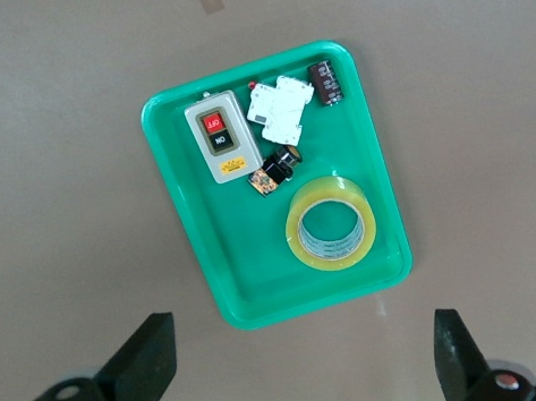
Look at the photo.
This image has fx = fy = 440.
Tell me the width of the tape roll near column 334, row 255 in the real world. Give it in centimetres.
To grasp the tape roll near column 334, row 255, the gripper must open about 10.8 centimetres.
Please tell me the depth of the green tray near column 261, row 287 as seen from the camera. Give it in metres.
The distance from the camera to the green tray near column 261, row 287 is 0.605 metres.
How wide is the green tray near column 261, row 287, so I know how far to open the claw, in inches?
The real-world width of the green tray near column 261, row 287 is close to 10.3 inches.
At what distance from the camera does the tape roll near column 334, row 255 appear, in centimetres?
The tape roll near column 334, row 255 has a depth from the camera of 55.8 centimetres.
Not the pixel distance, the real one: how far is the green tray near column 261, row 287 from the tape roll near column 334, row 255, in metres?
The direct distance between the green tray near column 261, row 287 and the tape roll near column 334, row 255 works out to 0.125 metres.
